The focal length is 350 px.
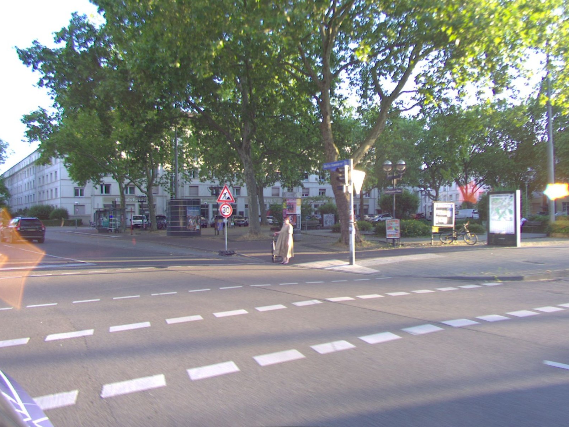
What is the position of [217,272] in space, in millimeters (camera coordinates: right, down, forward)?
(-1973, 1667, 10487)

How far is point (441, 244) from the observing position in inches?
662

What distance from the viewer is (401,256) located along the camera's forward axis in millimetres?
13065

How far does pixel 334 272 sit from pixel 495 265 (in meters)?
4.71

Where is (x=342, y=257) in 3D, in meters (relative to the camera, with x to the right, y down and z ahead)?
(2.20, 1.61, 13.38)

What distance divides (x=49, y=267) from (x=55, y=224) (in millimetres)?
51136

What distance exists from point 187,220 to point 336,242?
11614 millimetres

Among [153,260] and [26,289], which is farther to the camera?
[153,260]

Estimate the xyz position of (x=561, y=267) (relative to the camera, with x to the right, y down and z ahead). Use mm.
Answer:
(7978, 1504, 10023)

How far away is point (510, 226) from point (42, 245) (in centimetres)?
2728

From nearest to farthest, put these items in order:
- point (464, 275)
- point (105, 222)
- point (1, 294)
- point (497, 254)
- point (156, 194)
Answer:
point (1, 294) < point (464, 275) < point (497, 254) < point (105, 222) < point (156, 194)

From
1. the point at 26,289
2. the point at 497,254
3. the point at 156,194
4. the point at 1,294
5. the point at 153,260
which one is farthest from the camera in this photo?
the point at 156,194

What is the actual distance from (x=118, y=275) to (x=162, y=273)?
1.14m

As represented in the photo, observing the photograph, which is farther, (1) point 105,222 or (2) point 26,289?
(1) point 105,222

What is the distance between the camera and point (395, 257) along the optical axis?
12876 millimetres

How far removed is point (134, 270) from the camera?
10.8 meters

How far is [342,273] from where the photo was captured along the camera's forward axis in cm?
1037

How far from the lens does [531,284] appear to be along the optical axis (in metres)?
8.14

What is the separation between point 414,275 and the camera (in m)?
9.34

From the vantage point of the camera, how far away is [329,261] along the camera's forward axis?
12.4 m

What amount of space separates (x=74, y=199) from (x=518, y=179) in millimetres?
72564

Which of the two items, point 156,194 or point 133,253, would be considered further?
point 156,194

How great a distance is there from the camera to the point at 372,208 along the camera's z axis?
7705 cm
